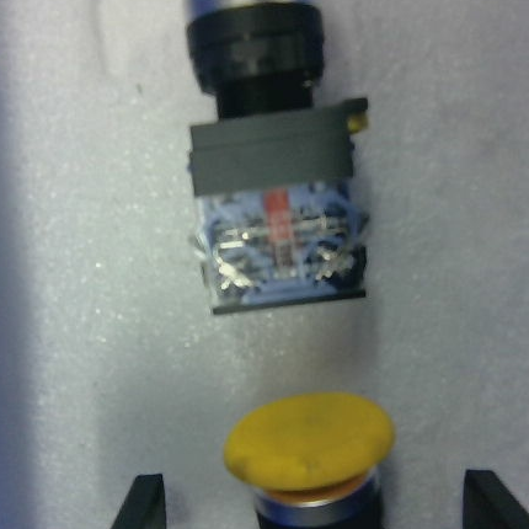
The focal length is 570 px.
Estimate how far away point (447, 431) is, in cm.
15.9
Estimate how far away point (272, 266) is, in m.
0.12
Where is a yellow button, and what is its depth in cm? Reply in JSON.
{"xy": [300, 443], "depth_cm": 13.2}
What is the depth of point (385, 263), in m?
0.15
